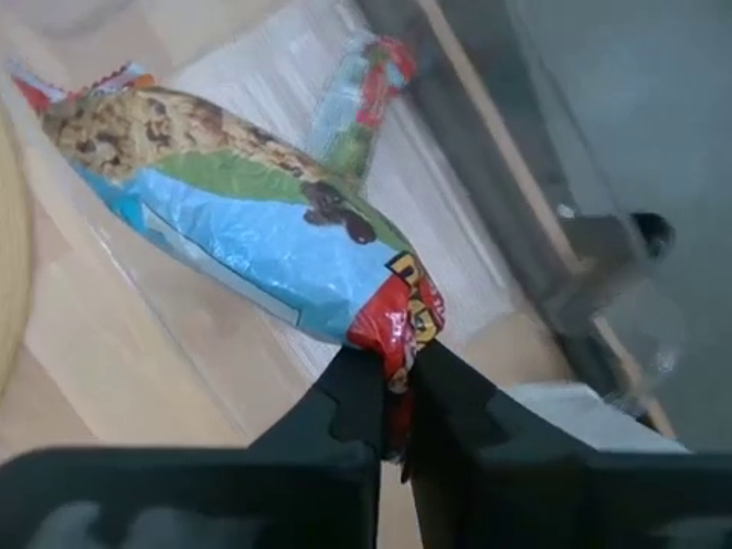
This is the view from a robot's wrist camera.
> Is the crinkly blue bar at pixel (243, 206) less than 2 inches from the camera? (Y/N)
N
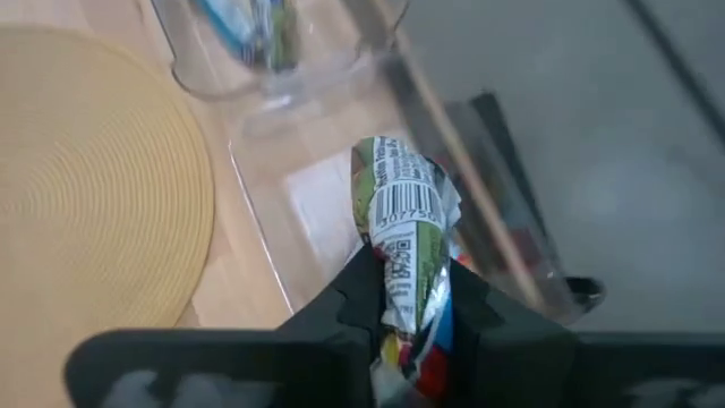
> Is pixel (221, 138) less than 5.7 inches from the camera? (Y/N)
N
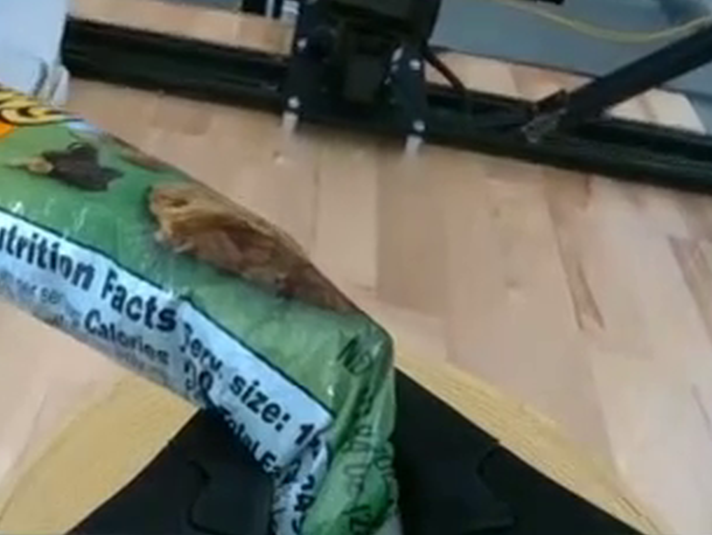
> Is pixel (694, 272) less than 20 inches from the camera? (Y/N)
N
